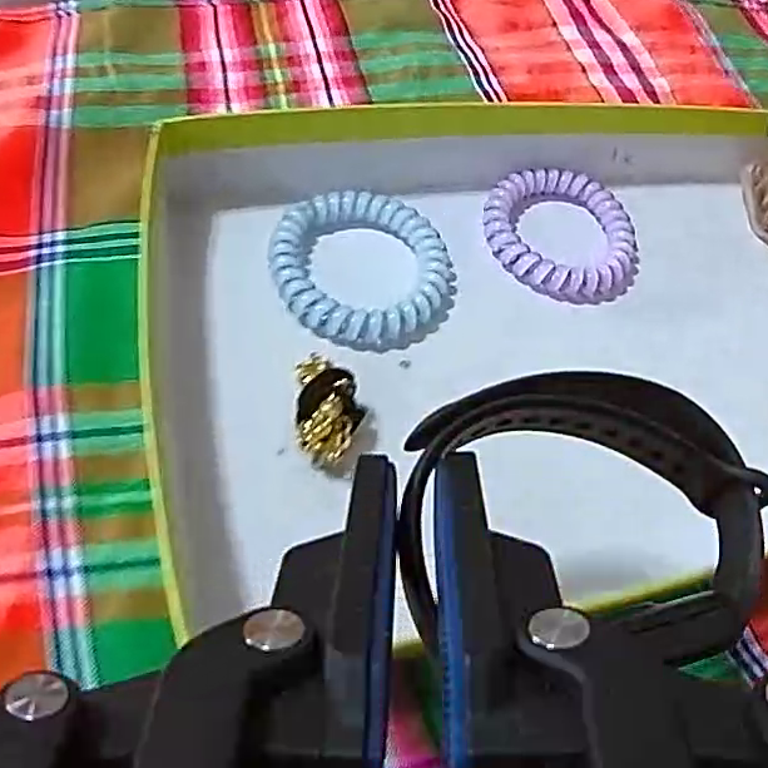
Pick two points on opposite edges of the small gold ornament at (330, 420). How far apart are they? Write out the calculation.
Physical size ≈ 2.6 cm
Edges: (330, 362), (330, 467)
Apparent size = 467 − 362 = 105 px
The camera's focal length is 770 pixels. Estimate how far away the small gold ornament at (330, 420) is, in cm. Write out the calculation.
Depth = focal length × physical size / apparent size = 770 × 2.6 / 105 = 19.1 cm
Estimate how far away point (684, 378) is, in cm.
22.2
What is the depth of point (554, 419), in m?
0.13
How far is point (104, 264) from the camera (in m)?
0.21
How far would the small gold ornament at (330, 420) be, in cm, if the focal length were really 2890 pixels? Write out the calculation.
Depth = focal length × physical size / apparent size = 2890 × 2.6 / 105 = 71.6 cm
